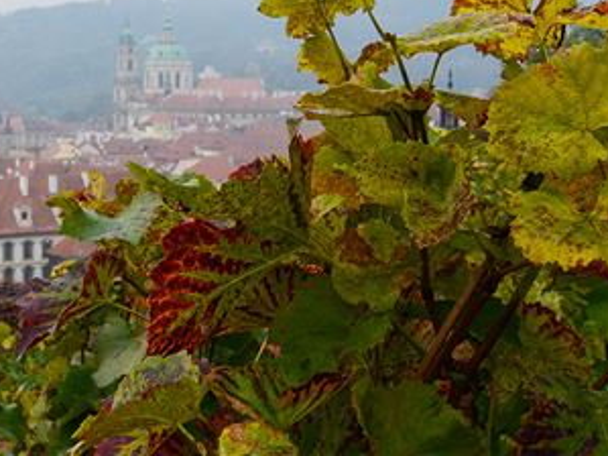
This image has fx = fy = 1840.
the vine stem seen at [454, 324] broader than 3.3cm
no

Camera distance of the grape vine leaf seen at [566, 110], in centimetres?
About 143.1cm from the camera.

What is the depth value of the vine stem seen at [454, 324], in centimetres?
About 143.3cm.

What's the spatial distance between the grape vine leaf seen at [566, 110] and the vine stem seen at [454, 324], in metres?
Close to 0.188m.

